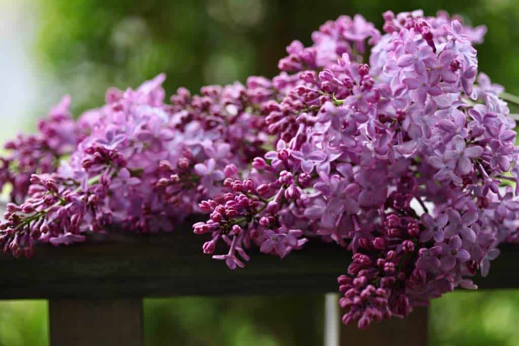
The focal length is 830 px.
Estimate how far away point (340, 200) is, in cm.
38.1
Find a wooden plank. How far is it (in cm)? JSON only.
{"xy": [95, 322], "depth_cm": 44.4}
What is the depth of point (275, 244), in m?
0.377
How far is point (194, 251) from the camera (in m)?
0.431
